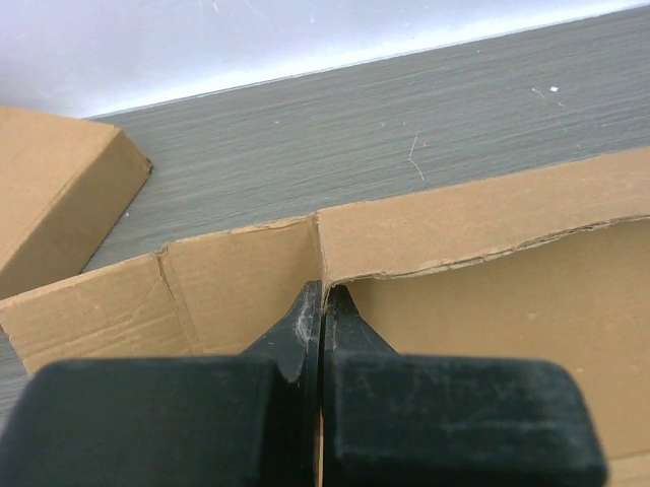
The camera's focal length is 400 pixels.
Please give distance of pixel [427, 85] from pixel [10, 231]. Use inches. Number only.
15.7
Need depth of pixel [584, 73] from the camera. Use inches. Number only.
16.1
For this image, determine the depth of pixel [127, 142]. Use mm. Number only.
349
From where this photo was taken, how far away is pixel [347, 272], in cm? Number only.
11.4
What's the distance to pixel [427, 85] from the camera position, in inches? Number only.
16.6
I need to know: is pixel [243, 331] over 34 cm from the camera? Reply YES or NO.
NO.
